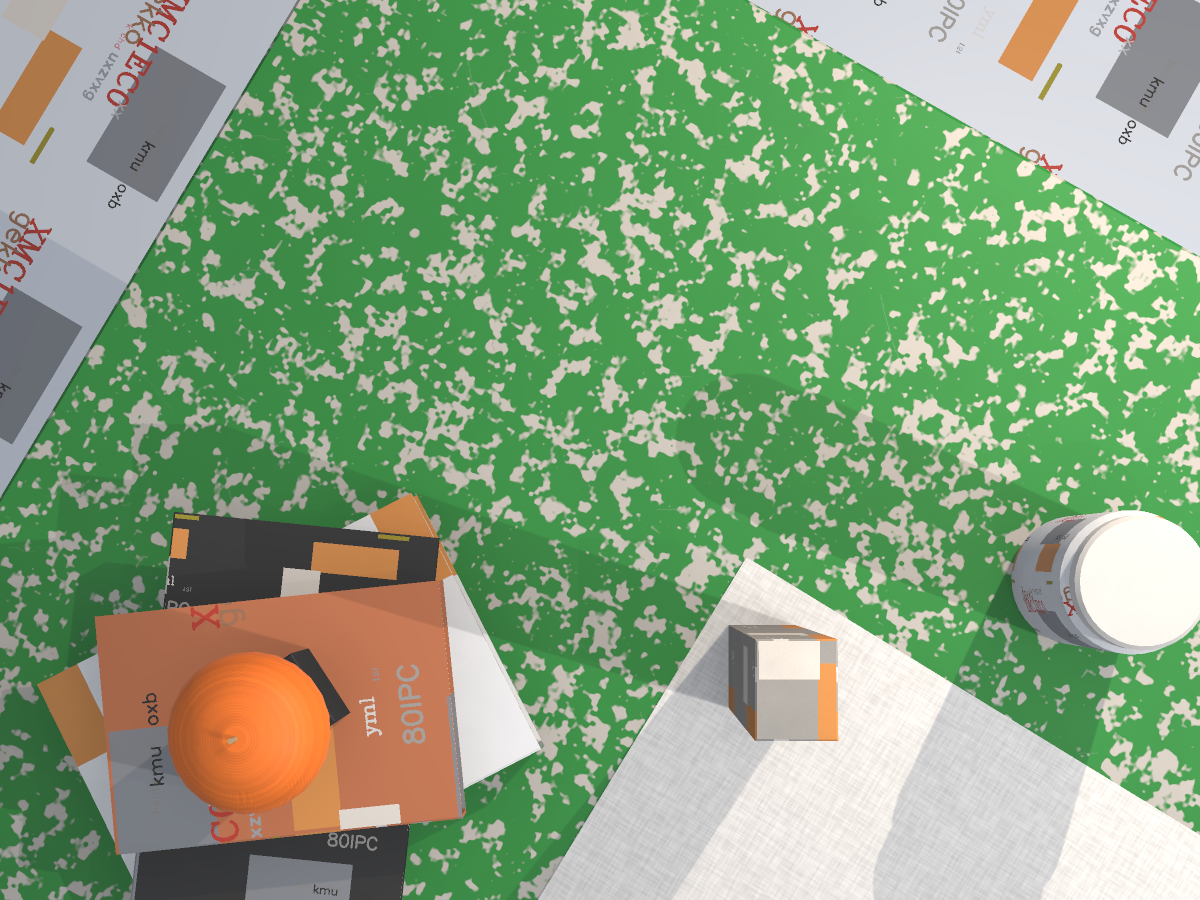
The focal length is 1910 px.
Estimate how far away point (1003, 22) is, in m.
1.715
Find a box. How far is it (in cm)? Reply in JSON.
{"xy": [783, 682], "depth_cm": 82.8}
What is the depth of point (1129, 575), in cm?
88.6
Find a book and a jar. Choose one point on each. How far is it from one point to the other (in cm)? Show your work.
Book: pixel (369, 745), depth ≈ 95.3 cm
Jar: pixel (1109, 581), depth ≈ 88.6 cm
Difference across the image ≈ 36.2 cm
Depth difference = 95.3 − 88.6 = 6.7 cm
Straight-line distance = √(difference across the image² + depth difference²) = √(36.2² + 6.7²) = 36.8 cm
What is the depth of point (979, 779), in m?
1.015
